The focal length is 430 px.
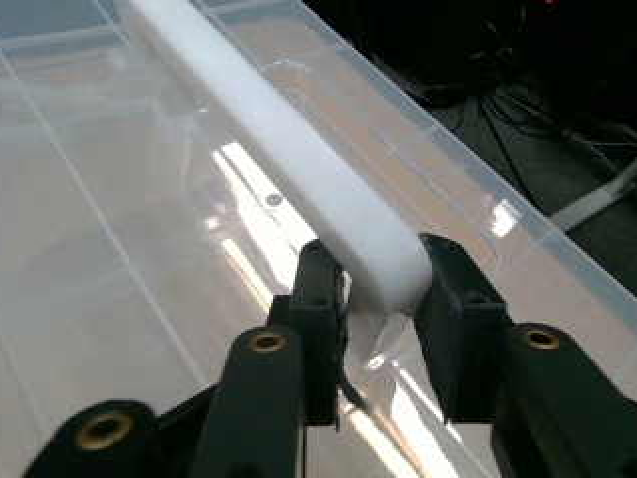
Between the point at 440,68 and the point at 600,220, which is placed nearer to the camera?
the point at 600,220

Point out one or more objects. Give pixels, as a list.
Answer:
- white handle [289,162]

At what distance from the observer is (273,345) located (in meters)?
0.073

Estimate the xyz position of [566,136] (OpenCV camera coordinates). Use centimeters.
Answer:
(95.8, -39.7, 161.1)

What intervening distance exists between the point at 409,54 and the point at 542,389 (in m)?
1.728

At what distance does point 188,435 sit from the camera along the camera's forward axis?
0.066m

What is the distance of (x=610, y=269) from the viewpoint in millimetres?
1269

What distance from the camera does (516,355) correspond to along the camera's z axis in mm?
66

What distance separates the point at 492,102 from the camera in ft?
5.454

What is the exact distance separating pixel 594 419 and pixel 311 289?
0.161 feet

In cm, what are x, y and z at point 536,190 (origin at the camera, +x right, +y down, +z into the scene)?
(74.1, -16.6, 142.5)

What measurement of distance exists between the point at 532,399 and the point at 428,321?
3.3cm

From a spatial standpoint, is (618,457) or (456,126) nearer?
(618,457)

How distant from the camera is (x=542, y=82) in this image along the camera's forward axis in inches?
68.96

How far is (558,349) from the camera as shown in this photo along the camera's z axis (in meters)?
0.067

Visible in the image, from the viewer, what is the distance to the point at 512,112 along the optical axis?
64.93 inches

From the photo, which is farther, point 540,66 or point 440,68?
point 540,66
